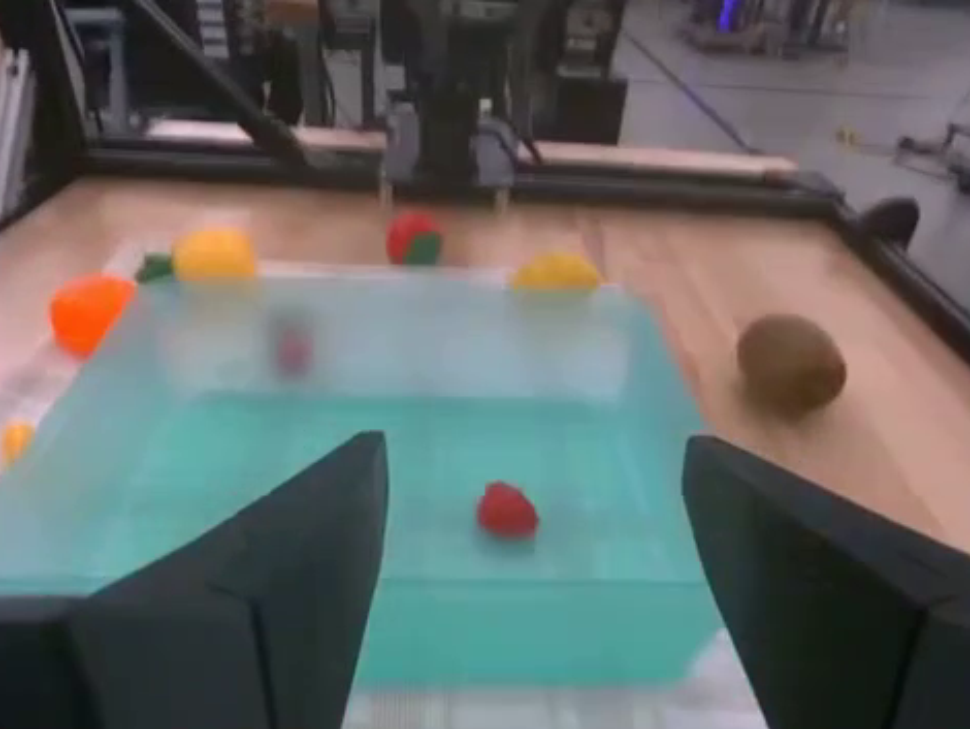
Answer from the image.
Distance from the fingertips to the red cherry @ (506,515): nineteen centimetres.
To be level with the orange pumpkin, the gripper must still advance twenty-seven centimetres.
For the fingers to line up with the orange pumpkin, the hand should shift twenty-two centimetres left.
